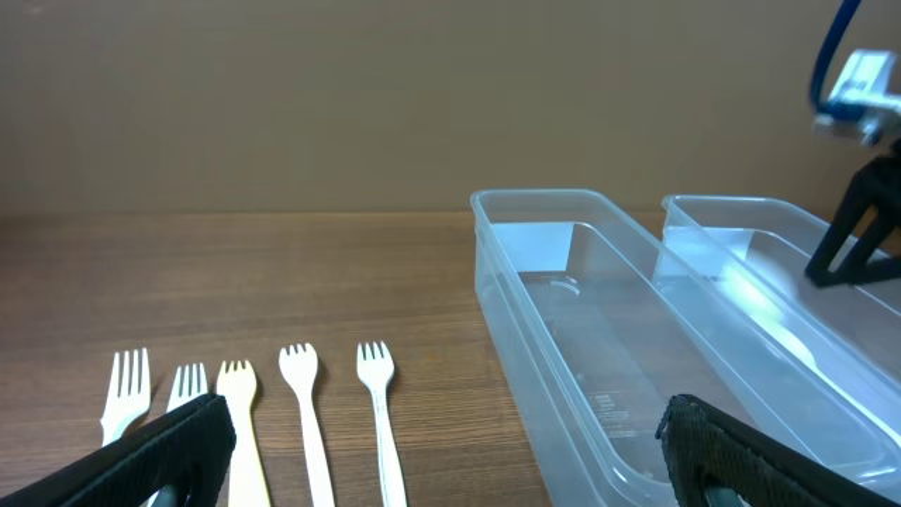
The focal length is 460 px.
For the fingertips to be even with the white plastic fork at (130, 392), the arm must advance 17.9 cm.
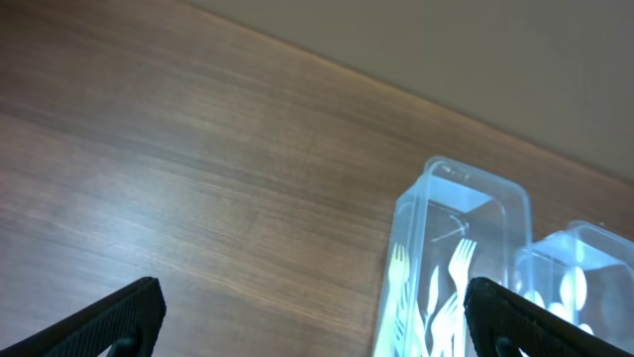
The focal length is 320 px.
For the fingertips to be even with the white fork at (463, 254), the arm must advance 27.5 cm.
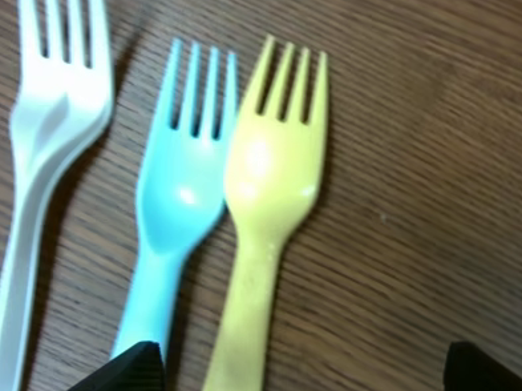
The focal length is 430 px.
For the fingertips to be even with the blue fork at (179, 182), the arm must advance 4.1 cm.
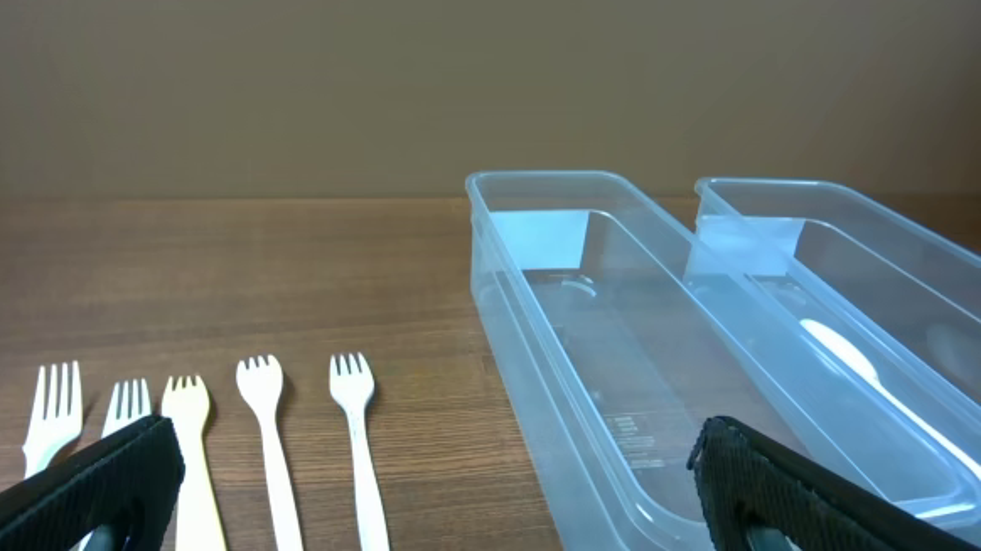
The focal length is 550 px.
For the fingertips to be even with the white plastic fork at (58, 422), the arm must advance 16.9 cm.
